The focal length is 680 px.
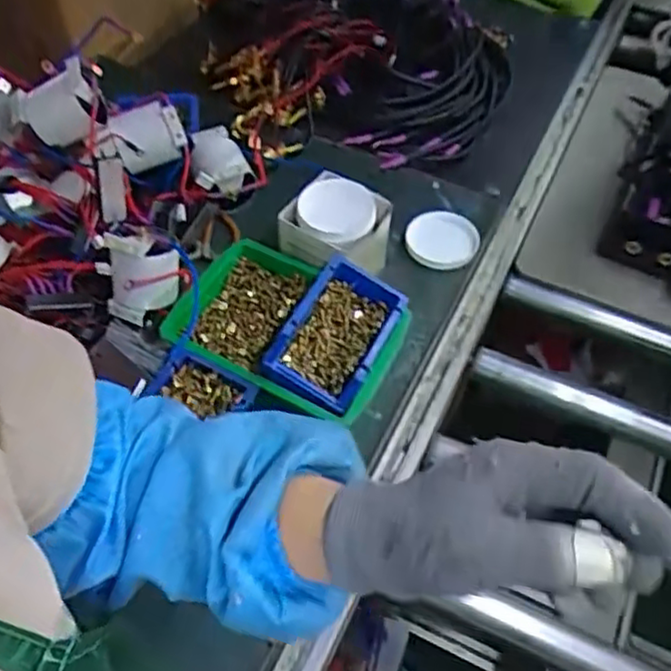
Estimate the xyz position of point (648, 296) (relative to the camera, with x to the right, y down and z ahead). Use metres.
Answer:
(0.457, -0.056, 0.986)

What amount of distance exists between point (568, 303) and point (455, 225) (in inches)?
7.52

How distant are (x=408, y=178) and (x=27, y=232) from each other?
538 millimetres

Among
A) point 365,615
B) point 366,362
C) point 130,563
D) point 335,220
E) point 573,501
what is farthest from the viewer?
point 365,615

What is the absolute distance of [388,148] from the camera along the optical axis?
1.06 m

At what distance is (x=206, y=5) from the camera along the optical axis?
1279mm

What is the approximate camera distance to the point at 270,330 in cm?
79.8

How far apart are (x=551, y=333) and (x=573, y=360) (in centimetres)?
7.7

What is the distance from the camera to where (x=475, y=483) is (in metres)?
0.29

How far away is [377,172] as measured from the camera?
3.282 feet

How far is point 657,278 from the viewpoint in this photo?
96.2 centimetres

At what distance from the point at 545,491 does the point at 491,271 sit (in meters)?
0.70

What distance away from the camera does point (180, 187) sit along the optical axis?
884 mm

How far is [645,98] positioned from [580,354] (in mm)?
462

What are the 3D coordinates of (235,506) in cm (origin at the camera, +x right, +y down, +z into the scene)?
(-4.9, 8.4, 32.9)

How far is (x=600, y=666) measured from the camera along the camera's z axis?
67.3 cm

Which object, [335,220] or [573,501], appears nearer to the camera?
[573,501]

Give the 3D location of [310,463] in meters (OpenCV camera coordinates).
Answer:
(-0.013, 0.068, 0.358)

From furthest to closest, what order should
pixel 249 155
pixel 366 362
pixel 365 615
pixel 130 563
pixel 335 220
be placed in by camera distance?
pixel 365 615
pixel 249 155
pixel 335 220
pixel 366 362
pixel 130 563

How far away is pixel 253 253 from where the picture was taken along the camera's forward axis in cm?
84.2

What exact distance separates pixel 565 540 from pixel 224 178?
2.322 feet

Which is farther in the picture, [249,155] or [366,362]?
[249,155]

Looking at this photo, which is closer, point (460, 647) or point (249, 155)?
point (249, 155)
